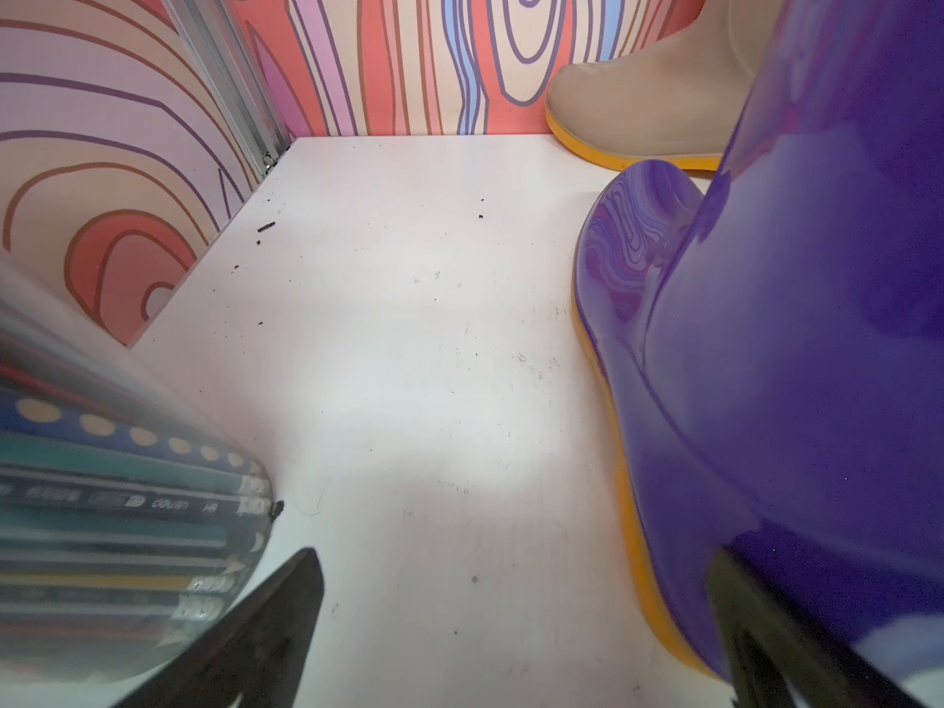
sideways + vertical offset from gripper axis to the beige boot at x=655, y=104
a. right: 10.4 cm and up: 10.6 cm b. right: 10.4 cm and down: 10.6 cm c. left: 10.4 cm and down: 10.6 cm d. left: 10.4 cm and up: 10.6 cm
a. right: 10.4 cm and up: 10.6 cm
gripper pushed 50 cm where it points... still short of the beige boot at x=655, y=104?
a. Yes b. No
b. No
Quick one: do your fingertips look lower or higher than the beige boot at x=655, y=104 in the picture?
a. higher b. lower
b. lower
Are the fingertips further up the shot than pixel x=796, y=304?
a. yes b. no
b. no
